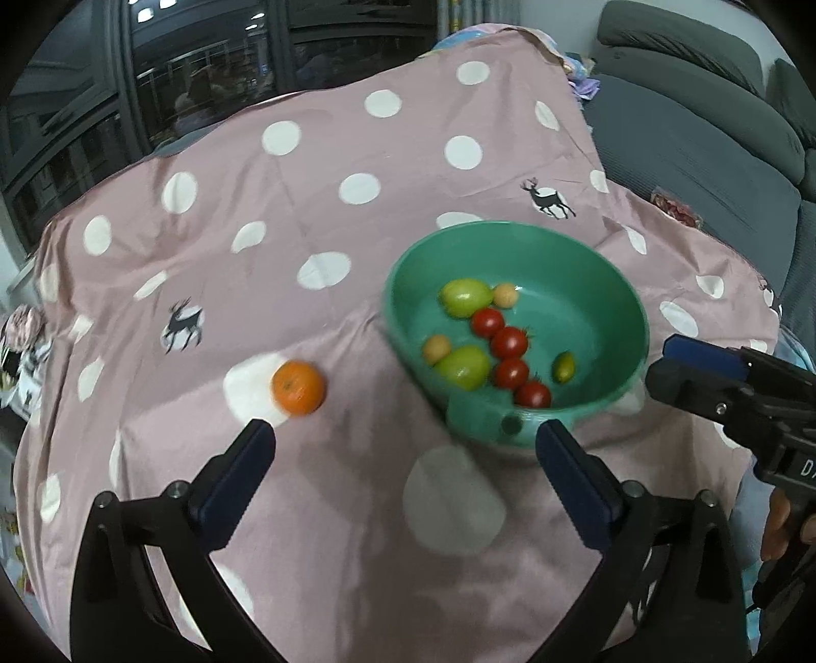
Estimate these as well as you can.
Seen from the camera, of the pink cloth and the green bowl the further one is the pink cloth.
From the viewpoint of this photo, the orange is 9 inches away.
The orange has a width of 2 inches.
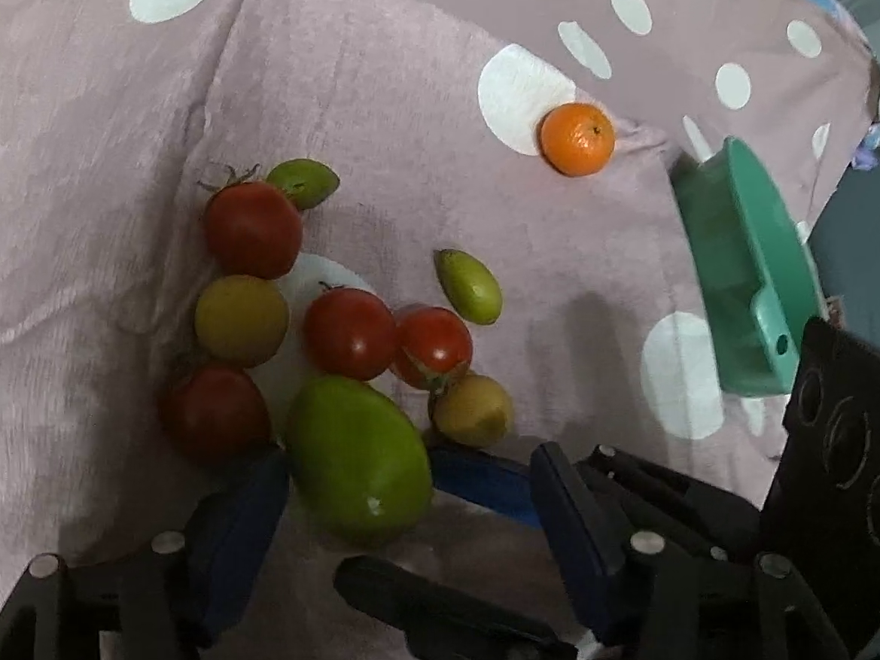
Seen from the camera, of the red tomatoes and the big green mango the further one is the red tomatoes.
From the viewpoint of this photo, the orange mandarin is 9 inches away.
